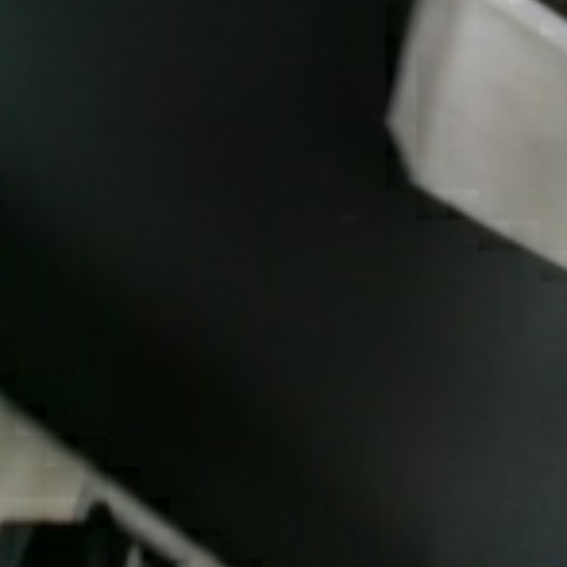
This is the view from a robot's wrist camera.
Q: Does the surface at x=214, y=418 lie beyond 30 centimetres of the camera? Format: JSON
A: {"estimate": false}
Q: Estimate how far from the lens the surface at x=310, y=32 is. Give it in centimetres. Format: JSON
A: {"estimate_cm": 12.5}
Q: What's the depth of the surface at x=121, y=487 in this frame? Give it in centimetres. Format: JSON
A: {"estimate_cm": 14.3}
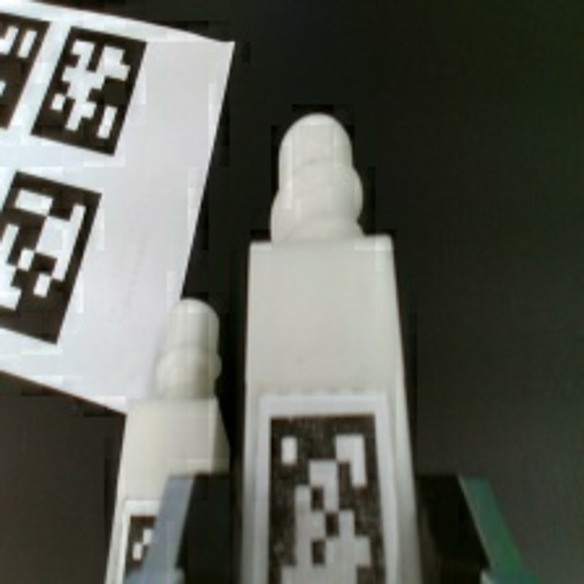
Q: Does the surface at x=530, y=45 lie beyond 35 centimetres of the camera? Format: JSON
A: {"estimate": false}
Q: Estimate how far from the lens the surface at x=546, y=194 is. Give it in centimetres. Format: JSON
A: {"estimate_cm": 19.6}
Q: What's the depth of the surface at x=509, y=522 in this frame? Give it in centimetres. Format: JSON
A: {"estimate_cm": 15.5}
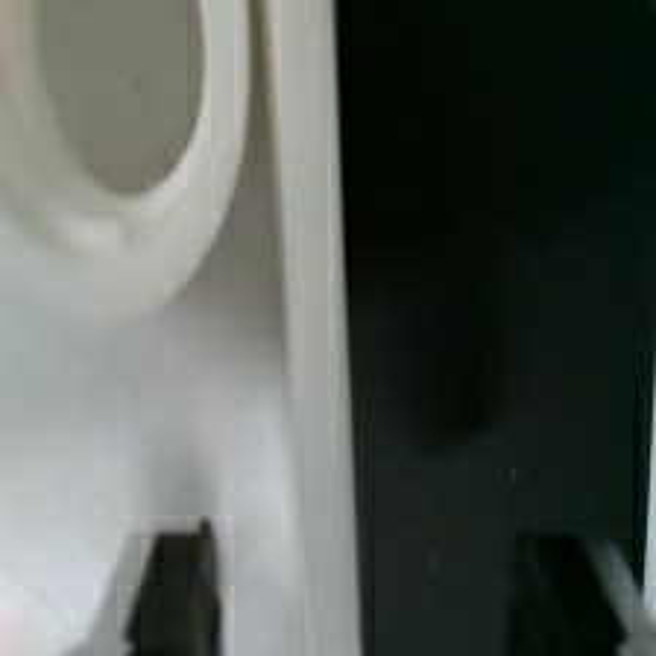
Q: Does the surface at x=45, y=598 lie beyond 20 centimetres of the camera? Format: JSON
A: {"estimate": false}
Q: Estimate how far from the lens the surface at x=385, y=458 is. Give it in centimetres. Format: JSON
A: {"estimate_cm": 9.0}
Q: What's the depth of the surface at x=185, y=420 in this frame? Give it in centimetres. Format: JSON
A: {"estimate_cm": 8.1}
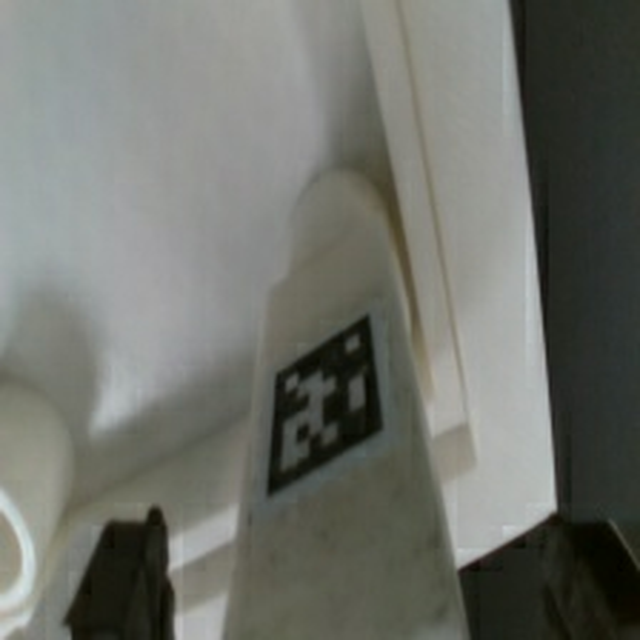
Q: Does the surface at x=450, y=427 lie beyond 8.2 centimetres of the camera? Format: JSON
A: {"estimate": true}
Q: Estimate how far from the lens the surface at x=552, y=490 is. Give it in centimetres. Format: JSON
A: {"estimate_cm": 12.9}
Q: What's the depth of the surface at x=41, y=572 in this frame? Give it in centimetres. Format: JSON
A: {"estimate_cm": 13.6}
